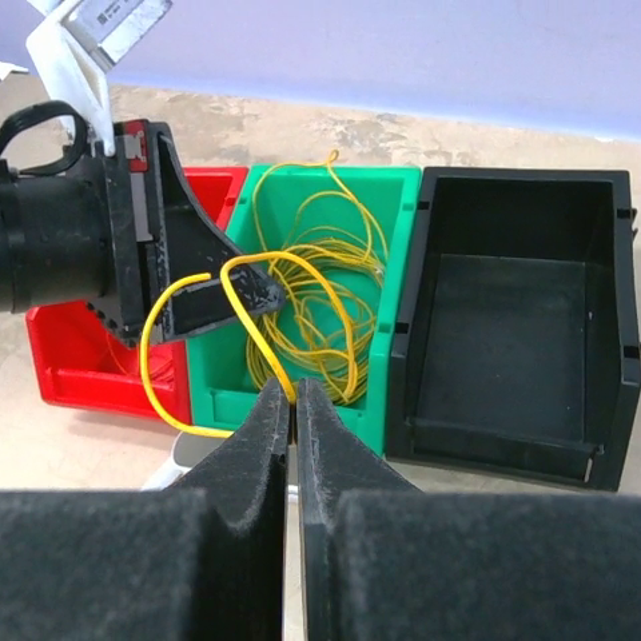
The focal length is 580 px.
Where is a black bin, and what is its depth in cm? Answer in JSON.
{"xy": [514, 374], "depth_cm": 36.8}
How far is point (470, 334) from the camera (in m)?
0.389
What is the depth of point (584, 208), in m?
0.358
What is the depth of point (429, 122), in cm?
51.3
